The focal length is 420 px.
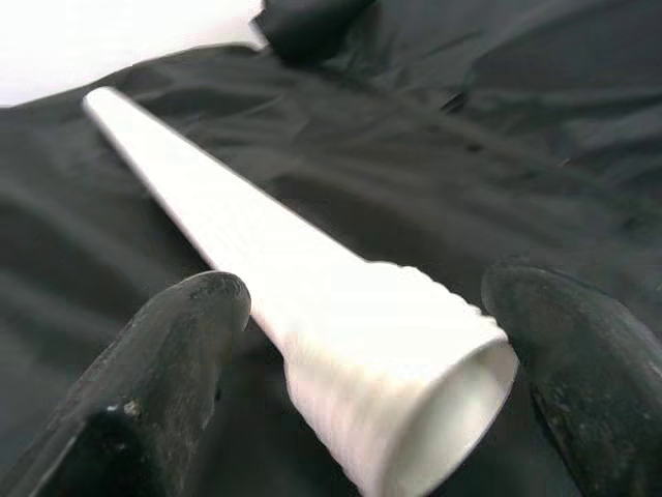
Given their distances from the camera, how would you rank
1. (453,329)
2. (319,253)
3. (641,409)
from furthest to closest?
(319,253) → (453,329) → (641,409)

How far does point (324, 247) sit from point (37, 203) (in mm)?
160

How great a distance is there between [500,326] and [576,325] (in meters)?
0.02

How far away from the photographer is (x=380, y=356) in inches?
3.05

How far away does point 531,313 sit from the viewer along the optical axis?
0.08 meters

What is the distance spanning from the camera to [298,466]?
0.284ft

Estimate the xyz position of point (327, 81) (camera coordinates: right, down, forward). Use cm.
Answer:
(-0.2, -11.6, 30.0)

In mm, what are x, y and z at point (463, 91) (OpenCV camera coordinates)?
(78, -87, 242)

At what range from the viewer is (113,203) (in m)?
0.20

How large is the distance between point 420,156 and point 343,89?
111 millimetres

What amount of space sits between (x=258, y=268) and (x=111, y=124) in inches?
6.69

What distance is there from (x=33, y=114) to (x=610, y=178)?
365 millimetres

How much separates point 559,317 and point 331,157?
15.2 centimetres

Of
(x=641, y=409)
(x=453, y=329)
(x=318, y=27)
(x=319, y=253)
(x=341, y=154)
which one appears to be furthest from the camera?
(x=318, y=27)

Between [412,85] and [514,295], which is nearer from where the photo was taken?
[514,295]

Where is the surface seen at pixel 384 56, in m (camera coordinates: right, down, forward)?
(0.039, -0.135, 0.302)

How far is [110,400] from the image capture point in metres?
0.05

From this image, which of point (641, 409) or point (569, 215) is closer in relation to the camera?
point (641, 409)

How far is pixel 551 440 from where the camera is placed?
8.2 centimetres

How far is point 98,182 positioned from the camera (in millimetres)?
216

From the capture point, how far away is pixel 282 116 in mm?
261

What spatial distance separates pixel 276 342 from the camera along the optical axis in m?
0.11

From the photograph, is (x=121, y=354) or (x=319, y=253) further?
(x=319, y=253)
